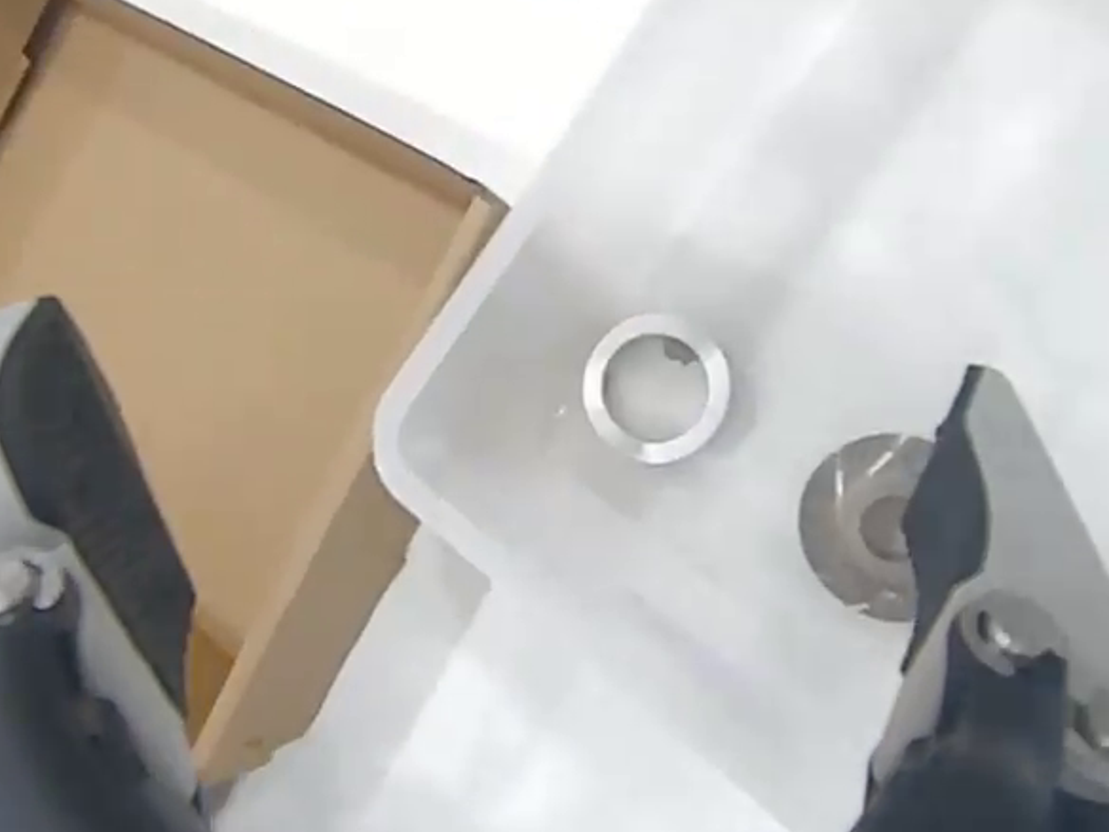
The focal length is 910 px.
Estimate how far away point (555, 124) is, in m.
0.34
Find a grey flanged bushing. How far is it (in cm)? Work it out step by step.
Pixel: (859, 521)
Edge pixels: (849, 607), (869, 435)
Apparent size = sqrt((869 - 849)^2 + (607 - 435)^2) = 173 px
Real size ≈ 5.1 cm
Depth = focal length * real size / apparent size = 910 * 5.1 / 173 = 26.8 cm
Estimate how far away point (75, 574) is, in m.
0.09
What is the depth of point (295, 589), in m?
0.28
